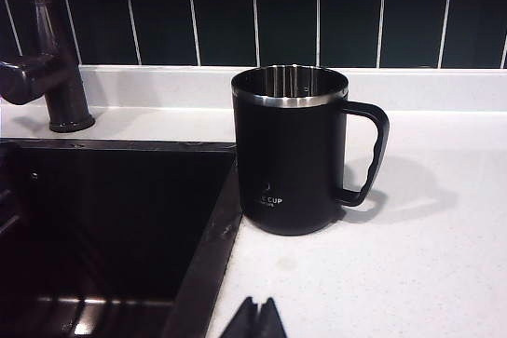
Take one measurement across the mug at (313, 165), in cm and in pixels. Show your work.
True span ~ 13.0 cm
Edge pixels: (307, 66), (318, 228)
Span in pixels = sqrt((318 - 307)**2 + (228 - 66)**2) = 162 px
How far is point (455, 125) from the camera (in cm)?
51.7
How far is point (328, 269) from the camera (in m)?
0.288
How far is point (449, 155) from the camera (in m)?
0.442
